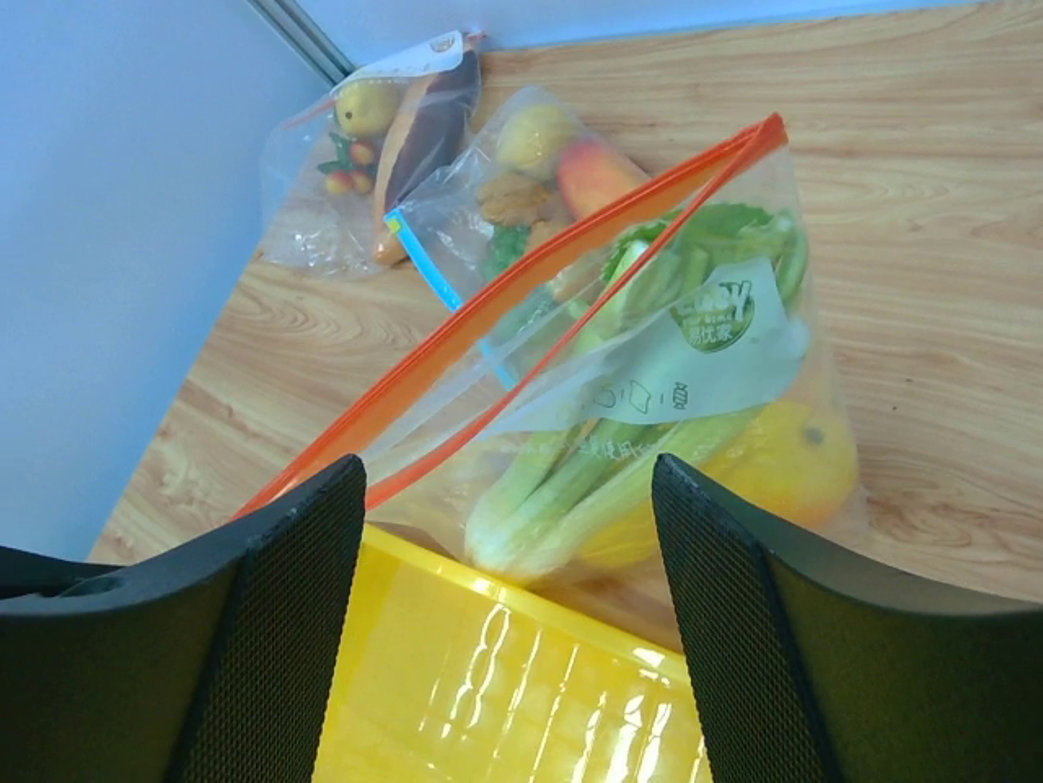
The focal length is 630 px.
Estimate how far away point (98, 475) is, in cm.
70.9
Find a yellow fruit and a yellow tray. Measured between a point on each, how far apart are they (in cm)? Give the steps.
Yellow fruit: at (530, 142), depth: about 47.6 cm
Yellow tray: at (468, 681), depth: about 40.2 cm
Difference in the image plane: about 37.5 cm
Depth difference = 47.6 - 40.2 = 7.4 cm
Straight-line distance = sqrt(difference in the image plane^2 + depth difference^2) = sqrt(37.5^2 + 7.4^2) = 38.2 cm
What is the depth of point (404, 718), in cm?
41.3
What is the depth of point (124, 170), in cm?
66.4
